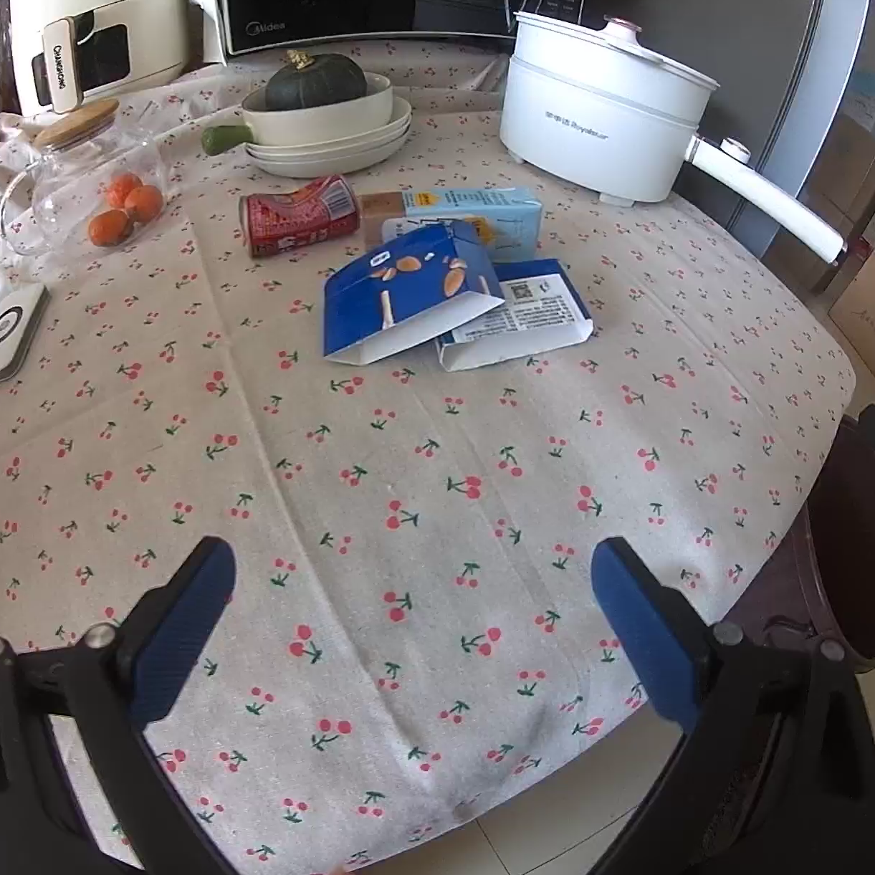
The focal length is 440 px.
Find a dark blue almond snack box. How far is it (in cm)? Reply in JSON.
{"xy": [428, 281], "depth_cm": 22.6}
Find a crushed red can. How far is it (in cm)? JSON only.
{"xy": [321, 211], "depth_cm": 27.9}
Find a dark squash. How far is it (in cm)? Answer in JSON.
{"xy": [309, 81], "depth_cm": 30.5}
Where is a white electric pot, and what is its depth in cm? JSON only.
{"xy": [595, 110], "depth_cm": 30.8}
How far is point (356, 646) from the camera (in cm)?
16.9
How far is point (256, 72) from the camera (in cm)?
35.1
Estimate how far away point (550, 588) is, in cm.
18.8
